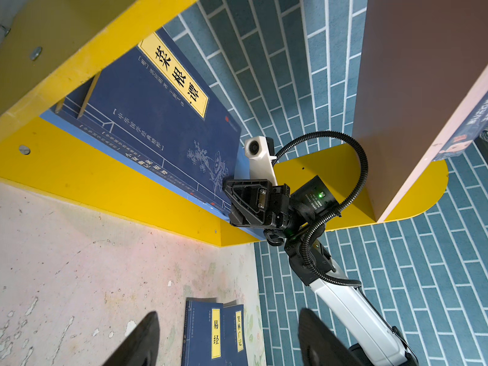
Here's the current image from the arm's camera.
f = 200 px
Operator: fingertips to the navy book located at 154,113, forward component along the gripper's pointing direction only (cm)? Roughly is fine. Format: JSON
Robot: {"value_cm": 15}
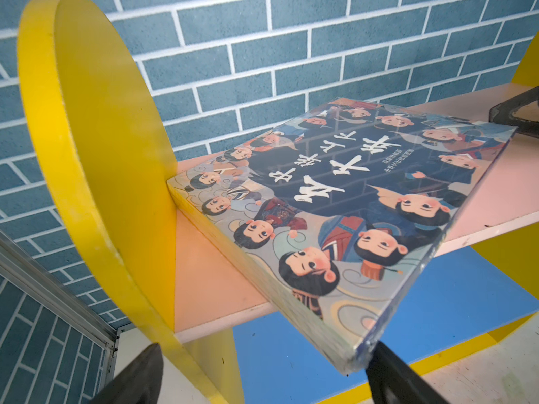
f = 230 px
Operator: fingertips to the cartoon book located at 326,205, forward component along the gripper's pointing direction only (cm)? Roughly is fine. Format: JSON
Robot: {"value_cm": 7}
